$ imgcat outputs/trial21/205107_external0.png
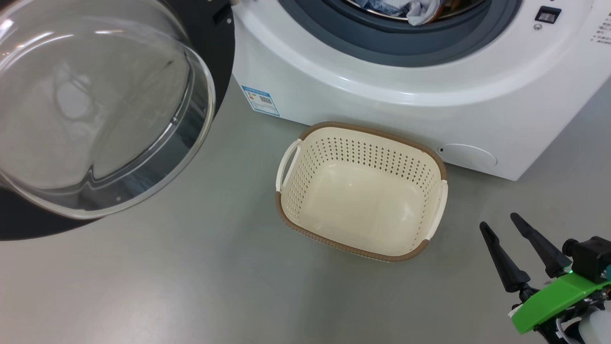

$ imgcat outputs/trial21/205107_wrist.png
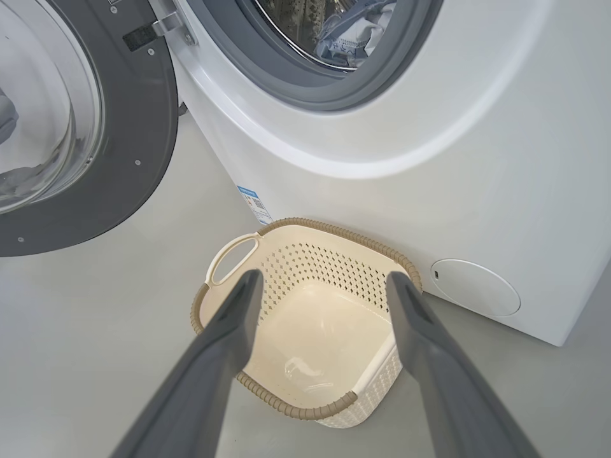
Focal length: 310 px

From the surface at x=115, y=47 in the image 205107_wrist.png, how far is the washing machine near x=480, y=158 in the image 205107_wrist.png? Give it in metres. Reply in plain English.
A string stretched from the surface at x=115, y=47 in the image 205107_wrist.png to the washing machine near x=480, y=158 in the image 205107_wrist.png would measure 0.411 m.

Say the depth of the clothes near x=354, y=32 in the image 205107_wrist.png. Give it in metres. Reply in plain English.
The camera is separated from the clothes near x=354, y=32 in the image 205107_wrist.png by 0.332 m.

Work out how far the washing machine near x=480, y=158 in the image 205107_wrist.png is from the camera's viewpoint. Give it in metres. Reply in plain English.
The camera sees the washing machine near x=480, y=158 in the image 205107_wrist.png at a depth of 0.227 m.

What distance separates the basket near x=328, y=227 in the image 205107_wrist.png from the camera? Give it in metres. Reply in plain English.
Measured from the camera, the basket near x=328, y=227 in the image 205107_wrist.png is 0.442 m away.

